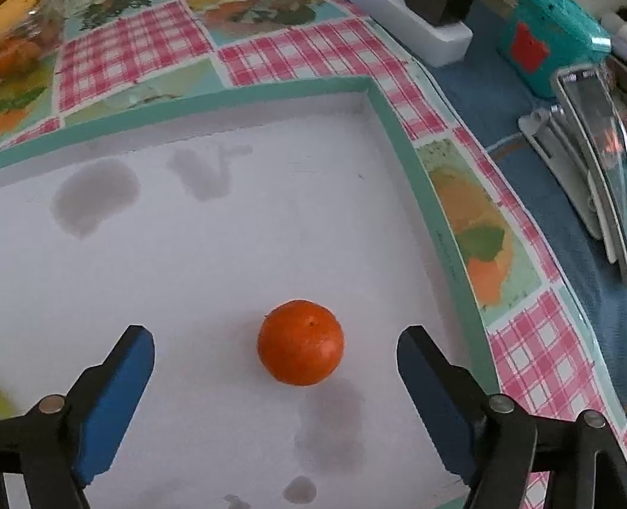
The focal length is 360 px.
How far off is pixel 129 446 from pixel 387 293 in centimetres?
14.7

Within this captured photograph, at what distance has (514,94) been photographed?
0.251m

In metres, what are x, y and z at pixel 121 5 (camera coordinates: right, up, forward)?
(-0.188, 0.252, 0.264)

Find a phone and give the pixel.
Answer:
(605, 159)

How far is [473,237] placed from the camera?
0.197 m

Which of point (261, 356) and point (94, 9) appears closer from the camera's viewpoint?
point (261, 356)

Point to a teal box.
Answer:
[552, 41]

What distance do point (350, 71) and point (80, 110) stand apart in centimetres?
19.3

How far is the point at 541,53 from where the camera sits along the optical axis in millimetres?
229

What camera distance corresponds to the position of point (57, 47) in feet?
0.775

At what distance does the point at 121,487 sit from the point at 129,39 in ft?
1.042

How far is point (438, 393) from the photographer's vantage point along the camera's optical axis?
0.084 metres

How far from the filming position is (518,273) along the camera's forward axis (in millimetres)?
192

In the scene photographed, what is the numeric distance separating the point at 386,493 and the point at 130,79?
297 millimetres

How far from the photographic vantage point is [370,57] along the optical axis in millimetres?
235

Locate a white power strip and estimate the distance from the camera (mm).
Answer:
(410, 18), 237 mm

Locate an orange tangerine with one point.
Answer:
[301, 342]

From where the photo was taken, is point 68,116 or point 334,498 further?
point 68,116

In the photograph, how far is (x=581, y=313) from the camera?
0.186 m

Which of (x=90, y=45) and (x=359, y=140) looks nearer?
(x=359, y=140)

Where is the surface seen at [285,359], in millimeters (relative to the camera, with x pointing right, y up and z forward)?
(-10, -41, 139)
